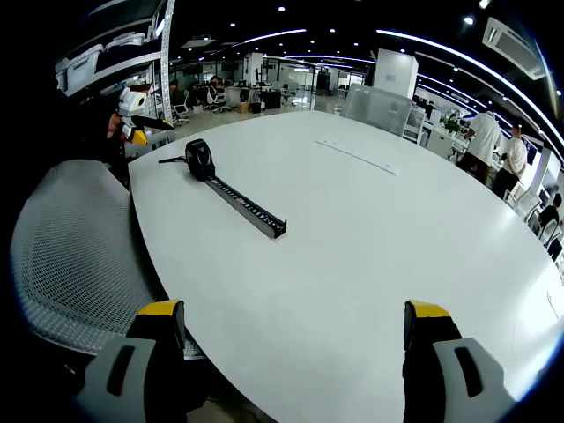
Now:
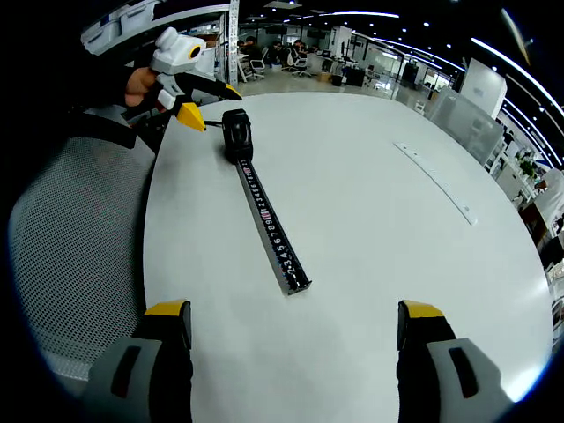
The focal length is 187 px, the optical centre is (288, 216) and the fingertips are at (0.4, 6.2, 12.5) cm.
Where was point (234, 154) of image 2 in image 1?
[201, 173]
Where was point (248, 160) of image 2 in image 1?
[213, 175]
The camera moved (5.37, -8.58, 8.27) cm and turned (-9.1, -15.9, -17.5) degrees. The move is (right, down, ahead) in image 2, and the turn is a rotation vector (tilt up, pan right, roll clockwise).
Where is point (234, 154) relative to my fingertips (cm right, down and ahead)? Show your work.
Same point in image 1: (201, 173)
Lens distortion: too large to triangulate
Depth by eye ≈ 30.1 cm
Right of the camera ≈ -9.3 cm
Down from the camera ≈ -10.6 cm
Offset = (right, down, depth) − fingertips = (-9.3, -10.6, 30.1) − (0.4, 6.2, 12.5) = (-9.7, -16.8, 17.6) cm
Is that point where the fingertips would close? no
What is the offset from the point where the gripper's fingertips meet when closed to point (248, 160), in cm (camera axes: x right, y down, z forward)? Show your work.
Same point in image 1: (213, 175)
Lens distortion: too large to triangulate
Depth by eye ≈ 30.9 cm
Right of the camera ≈ -6.9 cm
Down from the camera ≈ -9.6 cm
Offset = (right, down, depth) − fingertips = (-6.9, -9.6, 30.9) − (0.4, 6.2, 12.5) = (-7.3, -15.8, 18.4) cm
Is that point where the fingertips would close? no
